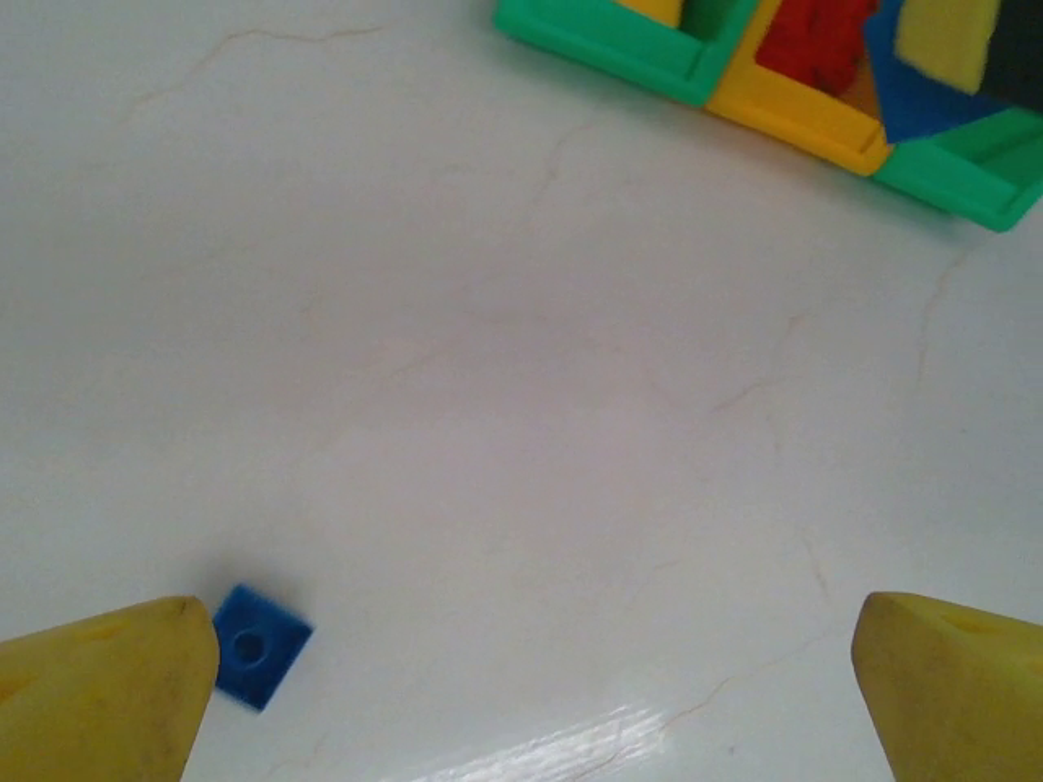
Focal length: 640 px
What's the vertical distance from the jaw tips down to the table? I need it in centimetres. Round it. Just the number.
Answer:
18
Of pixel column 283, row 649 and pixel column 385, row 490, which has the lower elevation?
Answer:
pixel column 385, row 490
